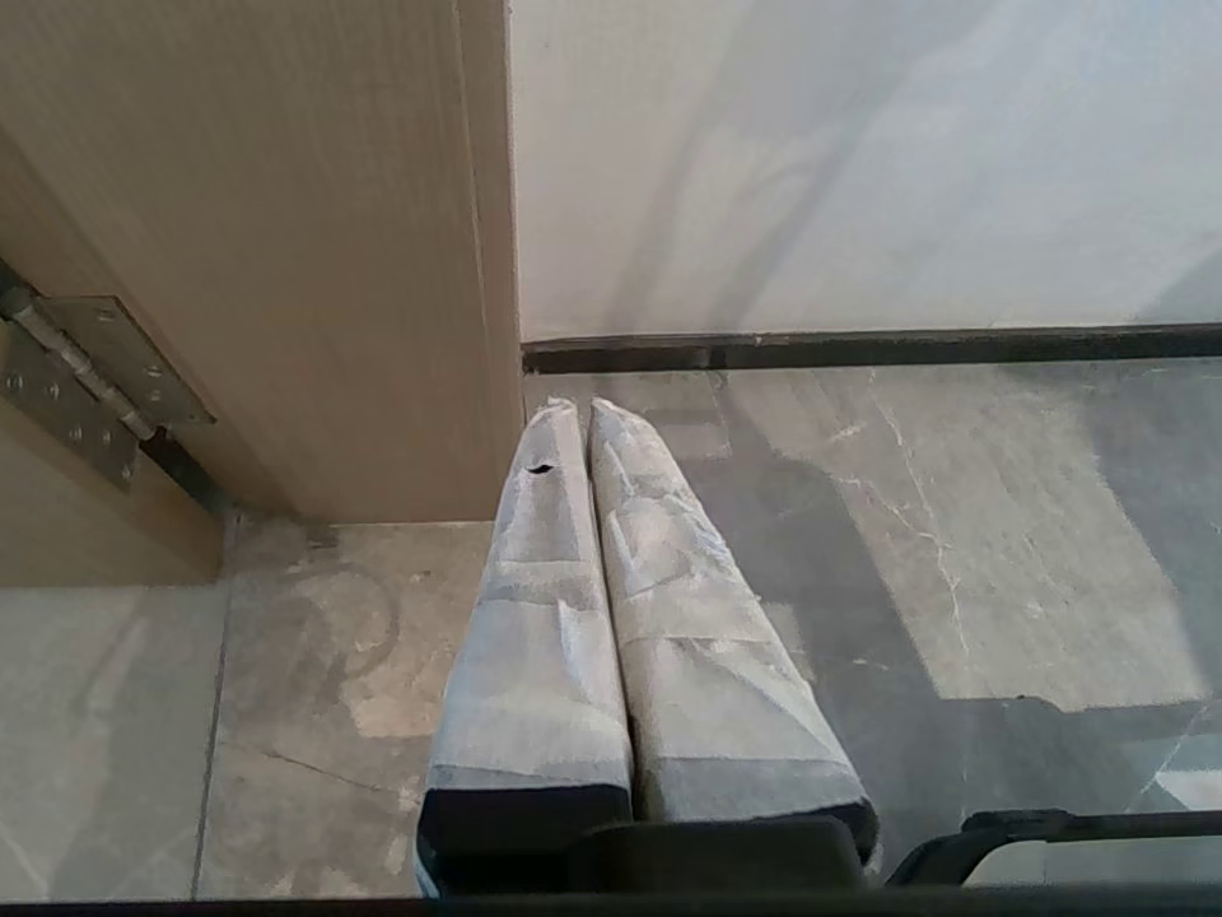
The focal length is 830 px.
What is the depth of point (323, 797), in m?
0.650
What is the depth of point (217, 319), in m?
0.433
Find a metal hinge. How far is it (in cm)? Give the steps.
Location: (93, 383)
Endpoints: (34, 419), (140, 332)
Apparent size = sqrt((140 - 34)**2 + (419 - 332)**2) = 137 px
True size ~ 7.6 cm
Distance = focal length * true size / apparent size = 830 * 7.6 / 137 = 46.0 cm
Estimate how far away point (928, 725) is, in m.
0.665
